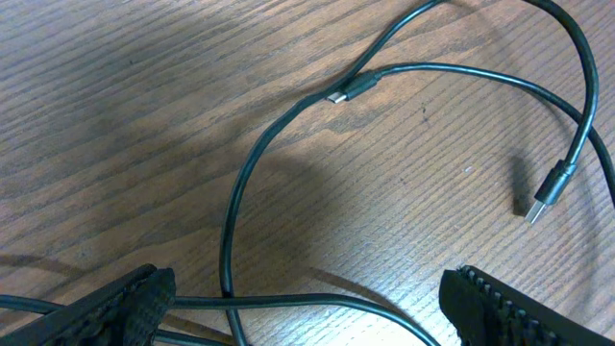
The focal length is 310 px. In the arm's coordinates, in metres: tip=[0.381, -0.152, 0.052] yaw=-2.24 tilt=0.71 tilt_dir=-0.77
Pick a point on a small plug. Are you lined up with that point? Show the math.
Small plug: at (548, 195)
Going straight down, the gripper lands at: (295, 271)
Offset right in the image ≈ 0.126 m
Offset up in the image ≈ 0.039 m
Image right, in the arm's axes = (cos(yaw), sin(yaw)) = (cos(-2.24), sin(-2.24)) = (-0.620, -0.784)
Image up, in the arm's axes = (-sin(yaw), cos(yaw)) = (0.784, -0.620)
Move = offset right × image right + offset up × image up = 0.126 × (-0.620, -0.784) + 0.039 × (0.784, -0.620) = (-0.048, -0.123) m
New position = tip + move = (0.381, -0.152) + (-0.048, -0.123) = (0.333, -0.275) m
Distance to move = √((-0.048)² + (-0.123)²) = 0.132 m
Lined up (within 0.02 m)? 0.132 ≥ 0.02, so no
